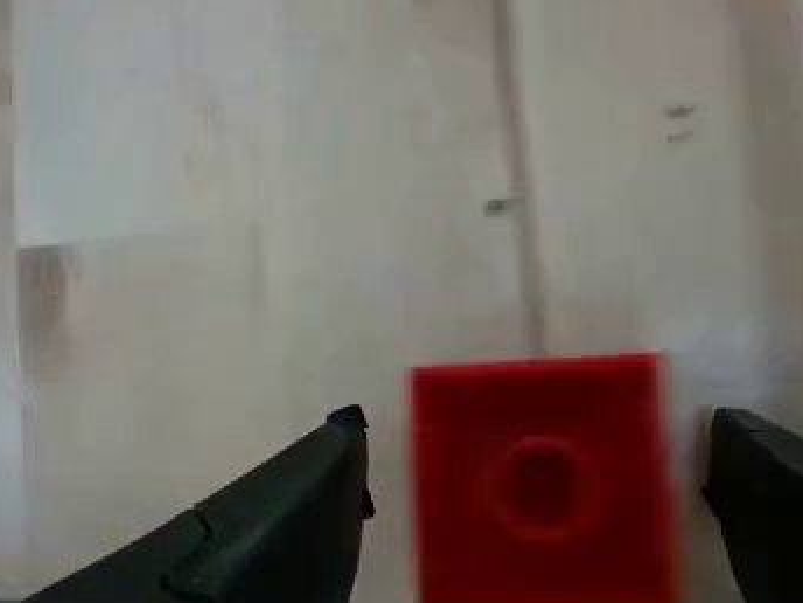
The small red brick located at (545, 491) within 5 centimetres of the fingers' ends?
yes

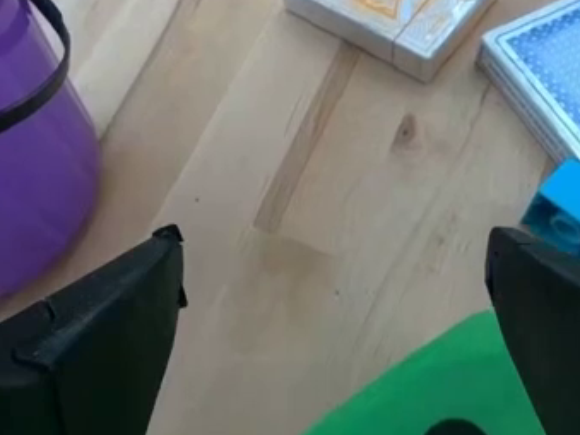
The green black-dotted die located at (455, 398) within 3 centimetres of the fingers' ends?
no

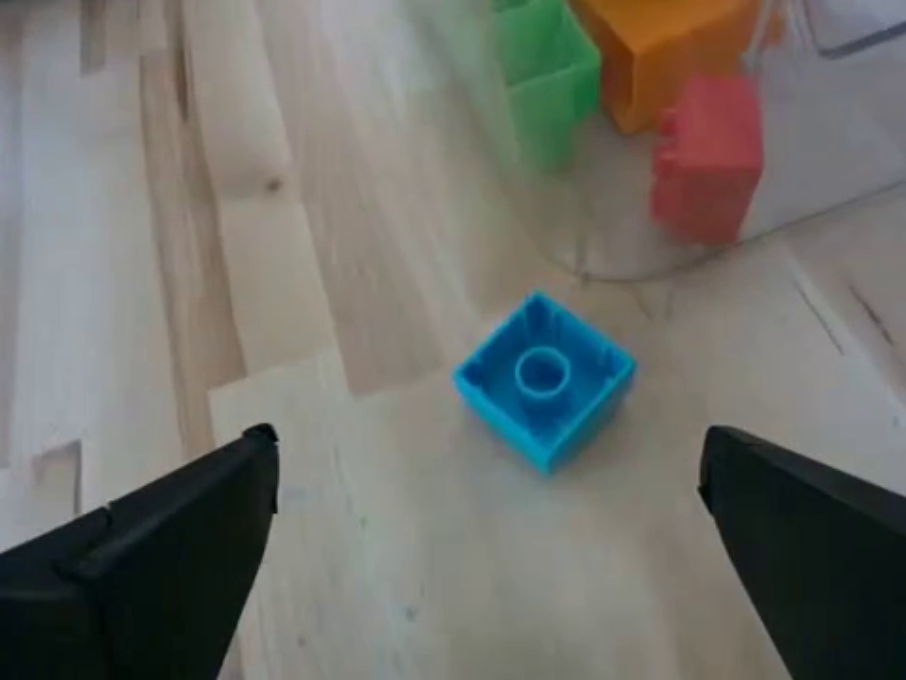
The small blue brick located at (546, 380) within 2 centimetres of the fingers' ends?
no

